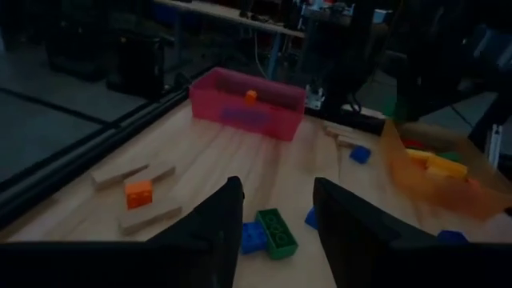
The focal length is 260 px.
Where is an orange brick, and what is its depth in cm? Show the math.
Position in the image: (138, 190)
Endpoints: (136, 182), (141, 205)
Span in pixels = √((141 − 136)² + (205 − 182)²) = 24 px
Actual span ≈ 3.2 cm
Distance = focal length × actual span ÷ span in pixels = 260 × 3.2 ÷ 24 = 34.7 cm
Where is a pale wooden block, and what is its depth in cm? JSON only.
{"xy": [161, 170], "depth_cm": 39.9}
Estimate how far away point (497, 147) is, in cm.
59.8
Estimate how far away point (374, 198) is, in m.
0.46
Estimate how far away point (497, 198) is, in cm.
44.1
